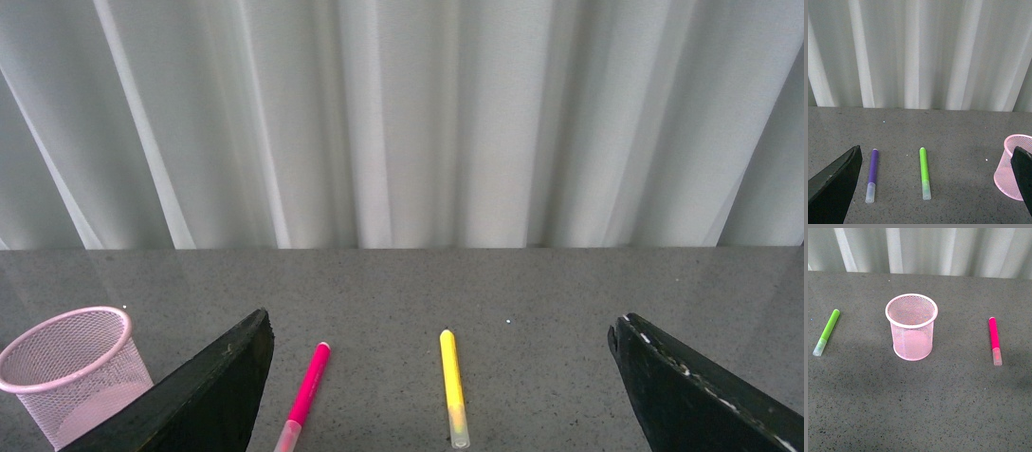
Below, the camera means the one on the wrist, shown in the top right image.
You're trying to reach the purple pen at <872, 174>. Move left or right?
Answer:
left
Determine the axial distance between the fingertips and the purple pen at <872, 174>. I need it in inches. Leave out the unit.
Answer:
7.9
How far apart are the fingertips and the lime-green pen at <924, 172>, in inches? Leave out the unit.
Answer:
12.5
